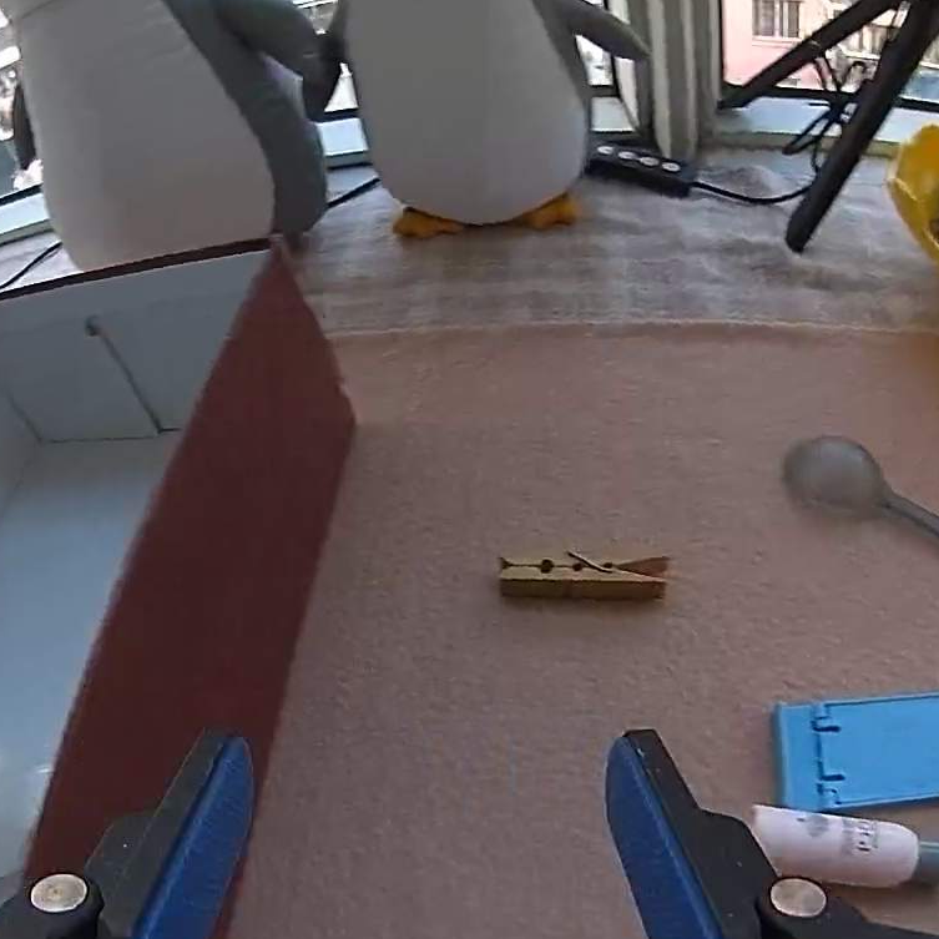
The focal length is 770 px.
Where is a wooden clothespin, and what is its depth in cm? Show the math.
Position in the image: (582, 575)
Edge pixels: (498, 572), (667, 578)
Apparent size = sqrt((667 - 498)^2 + (578 - 572)^2) = 169 px
Actual size ≈ 5.9 cm
Distance = focal length * actual size / apparent size = 770 * 5.9 / 169 = 26.9 cm
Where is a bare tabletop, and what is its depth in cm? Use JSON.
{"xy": [486, 928], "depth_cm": 21.2}
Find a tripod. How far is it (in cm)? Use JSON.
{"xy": [898, 55], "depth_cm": 26.4}
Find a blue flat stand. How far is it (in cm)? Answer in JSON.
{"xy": [879, 747], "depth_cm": 20.9}
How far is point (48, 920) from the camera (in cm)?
6.8
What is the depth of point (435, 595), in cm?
27.9
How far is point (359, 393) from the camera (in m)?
0.34
